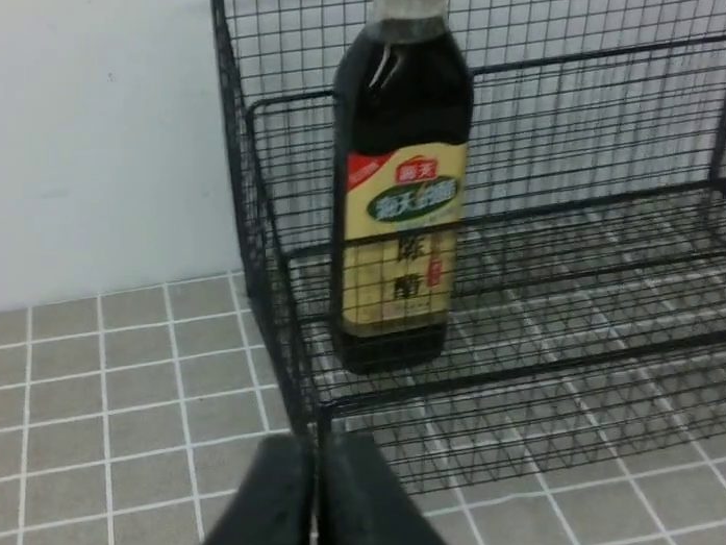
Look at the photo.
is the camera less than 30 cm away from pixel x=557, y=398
No
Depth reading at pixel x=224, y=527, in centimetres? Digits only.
8.9
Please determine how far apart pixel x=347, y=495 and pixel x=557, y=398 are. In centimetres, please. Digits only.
50.7
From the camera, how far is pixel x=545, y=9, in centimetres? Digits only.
62.8
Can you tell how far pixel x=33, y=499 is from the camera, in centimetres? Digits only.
51.0
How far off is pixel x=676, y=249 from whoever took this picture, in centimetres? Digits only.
70.7
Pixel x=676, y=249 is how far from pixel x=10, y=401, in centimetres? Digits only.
47.7
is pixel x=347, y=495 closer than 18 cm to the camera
Yes
